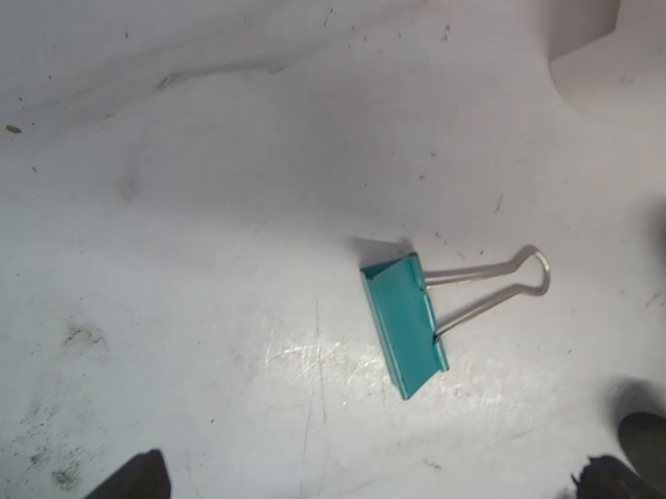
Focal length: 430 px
Is the teal binder clip at <396, 283> misaligned with the gripper's forward direction by a distance of more than 0.021 meters?
No.
If the gripper were moved 0.2 meters forward, would its fingertips stop short of the teal binder clip at <396, 283>?
No.
